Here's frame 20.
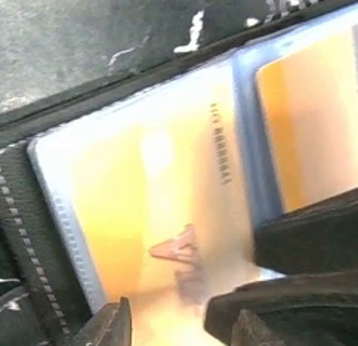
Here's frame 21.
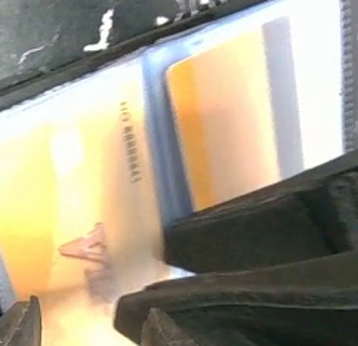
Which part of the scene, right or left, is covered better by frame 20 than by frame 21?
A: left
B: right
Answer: A: left
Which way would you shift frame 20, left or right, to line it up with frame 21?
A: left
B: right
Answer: A: left
